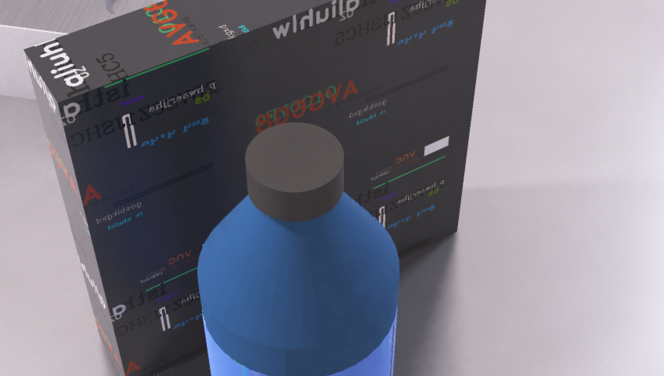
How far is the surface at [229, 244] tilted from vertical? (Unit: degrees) 32 deg
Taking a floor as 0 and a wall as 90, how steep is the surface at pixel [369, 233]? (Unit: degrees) 58 deg
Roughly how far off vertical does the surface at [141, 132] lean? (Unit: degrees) 0 deg
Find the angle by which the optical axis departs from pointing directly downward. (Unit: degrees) 43 deg
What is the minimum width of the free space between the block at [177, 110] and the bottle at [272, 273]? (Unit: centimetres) 3 cm
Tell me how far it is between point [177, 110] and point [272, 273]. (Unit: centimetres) 8 cm
